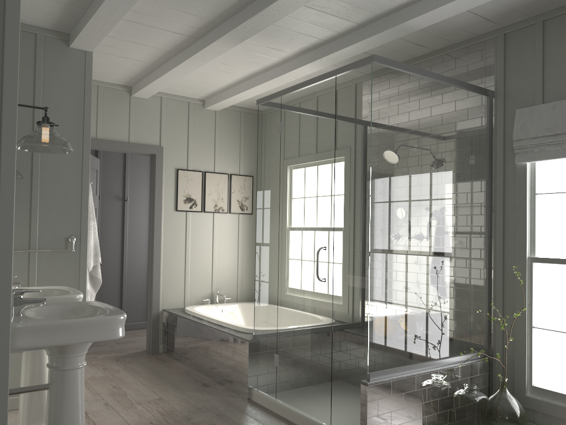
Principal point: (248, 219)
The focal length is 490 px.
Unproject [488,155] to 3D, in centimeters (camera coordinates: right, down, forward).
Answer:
(172, -46, 349)

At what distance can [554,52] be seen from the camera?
316 centimetres

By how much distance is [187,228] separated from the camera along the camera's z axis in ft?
17.6

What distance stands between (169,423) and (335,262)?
61.6 inches

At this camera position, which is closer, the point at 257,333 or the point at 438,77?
the point at 438,77

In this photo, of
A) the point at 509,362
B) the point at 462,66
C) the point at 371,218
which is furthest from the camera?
the point at 462,66

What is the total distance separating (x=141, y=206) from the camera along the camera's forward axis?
21.2 ft

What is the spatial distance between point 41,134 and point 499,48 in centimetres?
312

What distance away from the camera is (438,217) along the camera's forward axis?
320 centimetres

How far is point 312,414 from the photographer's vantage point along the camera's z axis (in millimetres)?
3238

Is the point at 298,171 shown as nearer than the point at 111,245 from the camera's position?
Yes

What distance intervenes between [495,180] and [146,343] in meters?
4.02

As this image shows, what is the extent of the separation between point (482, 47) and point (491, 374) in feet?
7.72

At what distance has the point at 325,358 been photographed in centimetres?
314

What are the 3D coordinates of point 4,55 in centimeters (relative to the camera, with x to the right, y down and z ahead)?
(-94, -64, 189)

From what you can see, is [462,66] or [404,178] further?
[462,66]

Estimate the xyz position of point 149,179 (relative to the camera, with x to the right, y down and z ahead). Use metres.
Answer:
(-1.33, -0.54, 6.53)

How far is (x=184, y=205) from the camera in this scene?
5.35 meters

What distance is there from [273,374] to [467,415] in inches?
51.4

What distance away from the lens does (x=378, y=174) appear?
2.90 metres

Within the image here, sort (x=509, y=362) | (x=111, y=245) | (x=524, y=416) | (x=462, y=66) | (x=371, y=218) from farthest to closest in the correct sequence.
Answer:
(x=111, y=245) → (x=462, y=66) → (x=509, y=362) → (x=524, y=416) → (x=371, y=218)

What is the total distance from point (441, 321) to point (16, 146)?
2.70m

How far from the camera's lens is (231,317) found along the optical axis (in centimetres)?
537
